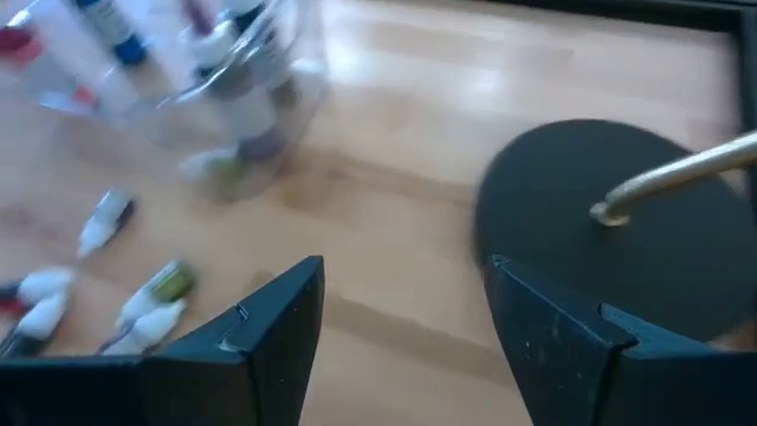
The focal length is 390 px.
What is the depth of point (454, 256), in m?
0.24
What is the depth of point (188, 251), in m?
0.26
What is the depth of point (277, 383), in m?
0.07
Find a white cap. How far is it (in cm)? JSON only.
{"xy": [211, 46], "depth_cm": 21.7}
